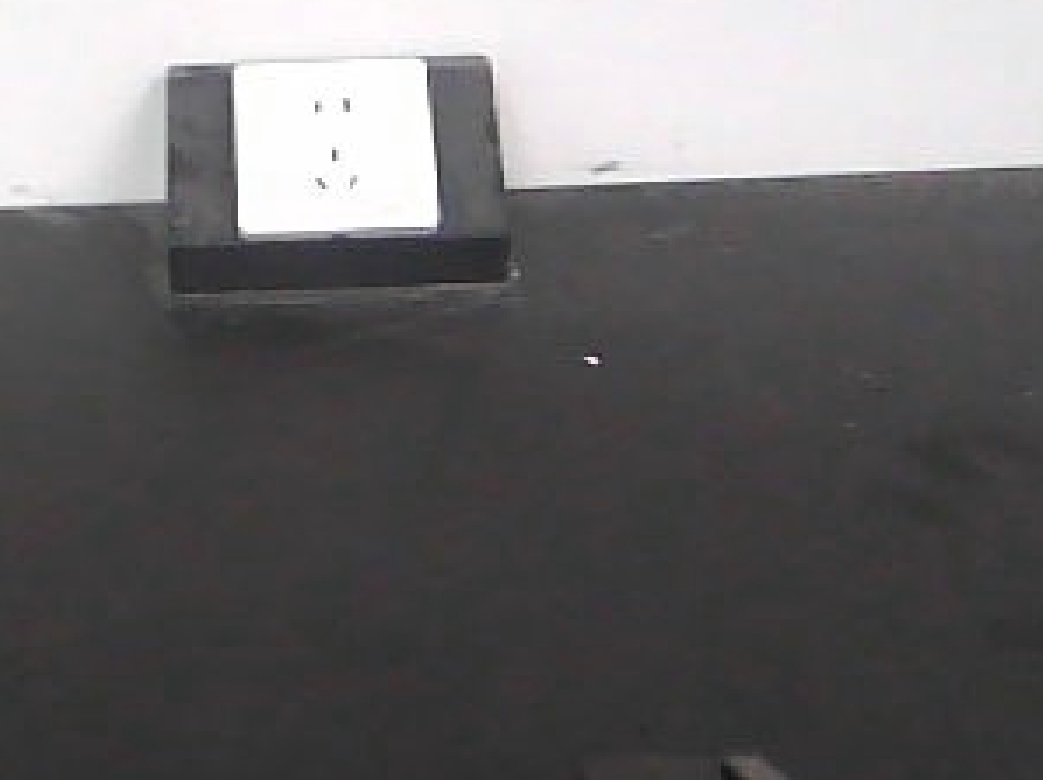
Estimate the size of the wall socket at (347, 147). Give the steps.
True size ≈ 8.5 cm
Opposite edges: (237, 151), (433, 145)
Size in pixels = sqrt((433 - 237)^2 + (151 - 145)^2) = 196 px
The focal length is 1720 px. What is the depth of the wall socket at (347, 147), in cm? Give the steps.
Depth = focal length * true size / size in pixels = 1720 * 8.5 / 196 = 74.6 cm
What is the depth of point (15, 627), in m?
0.566
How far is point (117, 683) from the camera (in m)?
0.543
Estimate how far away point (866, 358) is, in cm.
68.3
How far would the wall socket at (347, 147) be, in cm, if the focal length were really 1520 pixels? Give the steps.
Depth = focal length * true size / size in pixels = 1520 * 8.5 / 196 = 65.9 cm
